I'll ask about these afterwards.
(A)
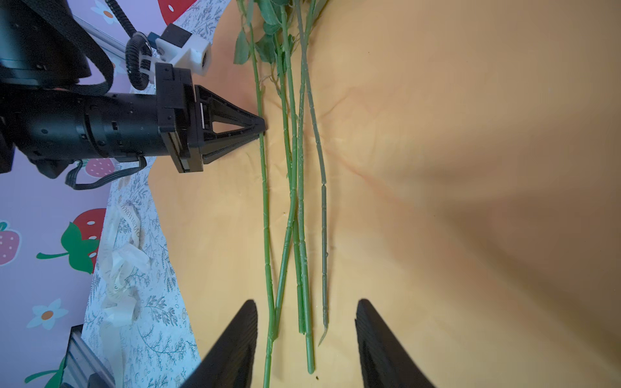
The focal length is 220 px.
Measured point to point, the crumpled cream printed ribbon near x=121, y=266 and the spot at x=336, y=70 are 50.0 centimetres apart.
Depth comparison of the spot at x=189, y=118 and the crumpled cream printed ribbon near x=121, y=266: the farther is the crumpled cream printed ribbon near x=121, y=266.
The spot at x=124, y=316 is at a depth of 36.5 centimetres.
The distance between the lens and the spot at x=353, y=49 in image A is 21.6 centimetres.
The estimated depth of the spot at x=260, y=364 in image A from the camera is 21.7 centimetres.
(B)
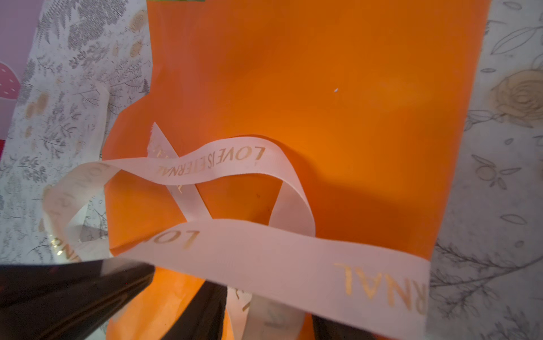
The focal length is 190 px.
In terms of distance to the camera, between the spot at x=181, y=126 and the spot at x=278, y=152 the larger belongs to the spot at x=181, y=126.
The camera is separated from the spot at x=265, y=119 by 11.2 centimetres.
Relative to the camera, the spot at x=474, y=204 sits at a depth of 10.3 centimetres.
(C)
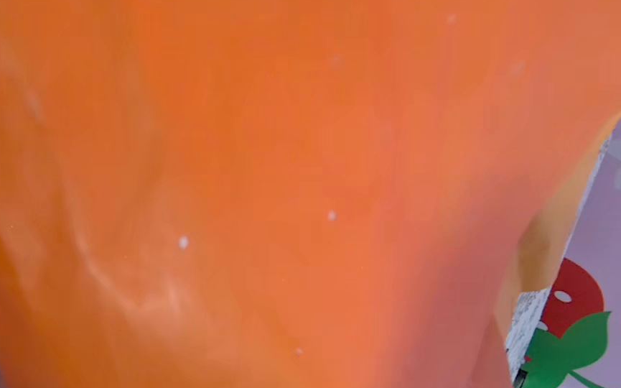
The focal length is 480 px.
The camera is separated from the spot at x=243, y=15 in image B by 11.7 centimetres.
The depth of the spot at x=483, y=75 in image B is 10.9 centimetres.
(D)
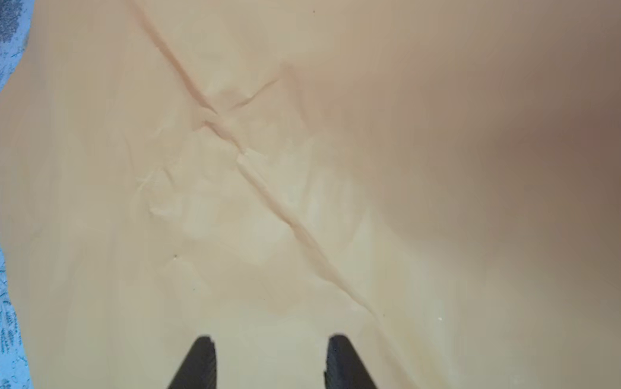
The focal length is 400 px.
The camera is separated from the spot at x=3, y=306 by 38.2 centimetres.
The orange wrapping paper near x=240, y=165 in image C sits 5.6 centimetres from the camera.
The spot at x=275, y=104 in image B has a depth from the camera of 10.9 centimetres.
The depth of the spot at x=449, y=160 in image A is 15.5 centimetres.
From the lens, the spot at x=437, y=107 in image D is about 18.4 centimetres away.
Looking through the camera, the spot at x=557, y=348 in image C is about 61.5 centimetres away.
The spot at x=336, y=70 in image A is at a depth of 22.3 centimetres.
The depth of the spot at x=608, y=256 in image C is 58.5 centimetres.
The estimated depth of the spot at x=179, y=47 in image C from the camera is 4.8 centimetres.
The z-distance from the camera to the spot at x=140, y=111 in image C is 4.8 centimetres.
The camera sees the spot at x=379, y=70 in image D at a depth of 19.8 centimetres.
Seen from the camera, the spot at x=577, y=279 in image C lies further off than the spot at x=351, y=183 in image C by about 52.9 centimetres.
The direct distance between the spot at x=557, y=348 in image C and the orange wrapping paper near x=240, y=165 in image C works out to 64.1 centimetres.
